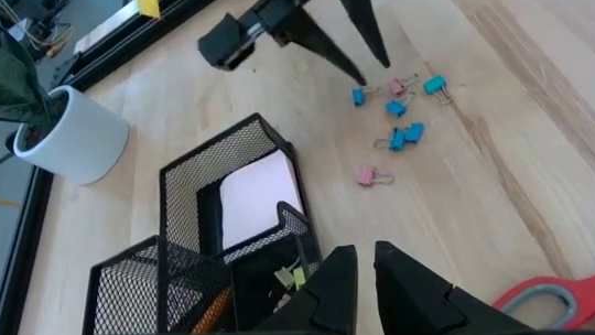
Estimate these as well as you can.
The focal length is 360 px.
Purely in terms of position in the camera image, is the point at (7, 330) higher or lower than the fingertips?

Lower

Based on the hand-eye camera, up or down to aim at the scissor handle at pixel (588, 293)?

Down

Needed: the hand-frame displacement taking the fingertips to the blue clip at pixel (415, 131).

5.4 centimetres to the right, 0.6 centimetres up and 16.9 centimetres forward

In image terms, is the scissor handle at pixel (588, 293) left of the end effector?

No

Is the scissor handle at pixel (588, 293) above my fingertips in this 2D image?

No

